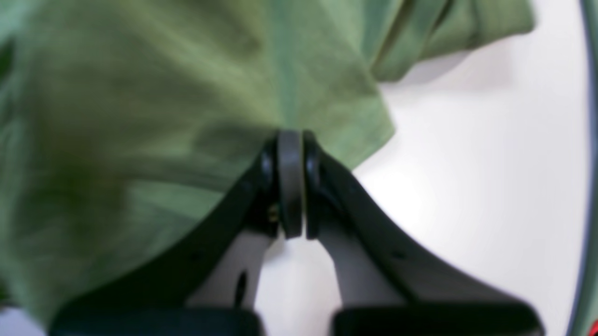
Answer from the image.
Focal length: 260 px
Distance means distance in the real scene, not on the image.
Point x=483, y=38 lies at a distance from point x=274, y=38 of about 0.10 meters.
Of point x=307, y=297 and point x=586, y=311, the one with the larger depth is point x=586, y=311.
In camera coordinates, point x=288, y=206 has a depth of 0.10 meters.
